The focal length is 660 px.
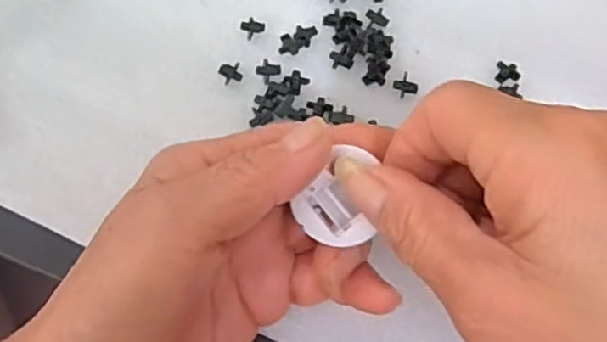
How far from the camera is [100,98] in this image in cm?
27.8

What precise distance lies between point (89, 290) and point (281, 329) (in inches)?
3.30

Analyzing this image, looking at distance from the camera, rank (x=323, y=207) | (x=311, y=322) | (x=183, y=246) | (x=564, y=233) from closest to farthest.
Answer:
(x=564, y=233)
(x=183, y=246)
(x=323, y=207)
(x=311, y=322)

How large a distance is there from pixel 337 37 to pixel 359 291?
0.120m

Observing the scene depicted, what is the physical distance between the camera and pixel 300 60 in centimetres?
28.8

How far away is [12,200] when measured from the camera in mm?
263

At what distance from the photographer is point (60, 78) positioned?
11.02 inches

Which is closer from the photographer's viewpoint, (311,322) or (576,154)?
(576,154)

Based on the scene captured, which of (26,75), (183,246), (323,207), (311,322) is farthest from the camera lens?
(26,75)

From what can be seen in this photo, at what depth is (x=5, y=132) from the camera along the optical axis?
271mm

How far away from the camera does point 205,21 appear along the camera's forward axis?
0.955ft

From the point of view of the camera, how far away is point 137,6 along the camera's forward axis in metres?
0.291

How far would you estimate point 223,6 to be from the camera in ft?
0.965

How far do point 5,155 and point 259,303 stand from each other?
4.91 inches

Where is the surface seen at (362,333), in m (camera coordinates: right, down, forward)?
(0.022, 0.061, 0.255)

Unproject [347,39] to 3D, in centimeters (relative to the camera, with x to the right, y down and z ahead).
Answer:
(1.9, -5.8, 29.1)

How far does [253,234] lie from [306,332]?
1.82 inches

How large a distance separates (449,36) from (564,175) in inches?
6.17

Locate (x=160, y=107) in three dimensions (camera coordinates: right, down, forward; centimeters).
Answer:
(-6.1, -2.7, 27.7)

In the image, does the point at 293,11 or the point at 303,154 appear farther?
the point at 293,11

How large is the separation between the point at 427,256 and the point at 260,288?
2.99 inches

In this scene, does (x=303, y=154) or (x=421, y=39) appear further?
(x=421, y=39)

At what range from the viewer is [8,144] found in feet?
0.885
